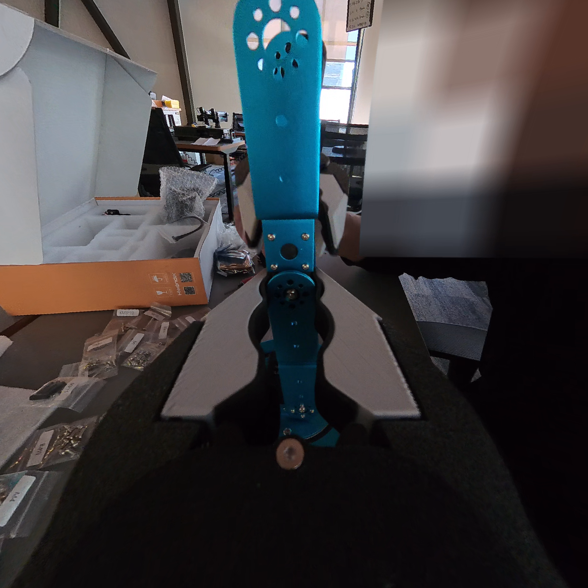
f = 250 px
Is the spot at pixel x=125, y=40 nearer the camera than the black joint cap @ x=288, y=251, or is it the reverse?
The black joint cap @ x=288, y=251.
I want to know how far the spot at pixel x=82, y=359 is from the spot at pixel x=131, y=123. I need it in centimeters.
Approximately 48.2 cm.
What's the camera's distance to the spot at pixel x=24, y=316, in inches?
Approximately 14.6 in.
